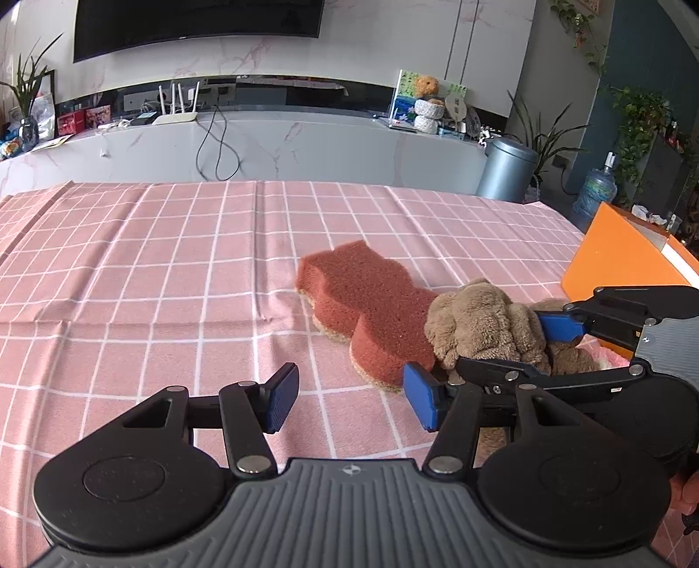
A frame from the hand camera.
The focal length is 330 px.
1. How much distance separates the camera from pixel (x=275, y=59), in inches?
46.9 in.
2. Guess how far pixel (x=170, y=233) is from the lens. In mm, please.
295 mm.
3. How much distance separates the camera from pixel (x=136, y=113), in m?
1.145 m.
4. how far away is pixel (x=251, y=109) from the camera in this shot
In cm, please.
128.1 cm.
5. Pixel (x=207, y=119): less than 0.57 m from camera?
No.
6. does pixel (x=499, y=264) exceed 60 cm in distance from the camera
No.
